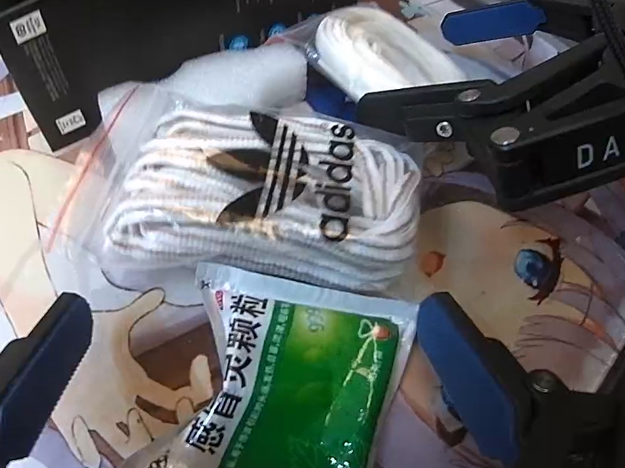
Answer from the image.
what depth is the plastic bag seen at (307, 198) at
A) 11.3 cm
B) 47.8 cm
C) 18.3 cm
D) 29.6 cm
A)
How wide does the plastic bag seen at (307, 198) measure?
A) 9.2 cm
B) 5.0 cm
B)
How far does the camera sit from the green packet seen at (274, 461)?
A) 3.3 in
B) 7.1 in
A)
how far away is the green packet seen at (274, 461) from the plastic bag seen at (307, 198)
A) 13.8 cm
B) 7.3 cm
B)
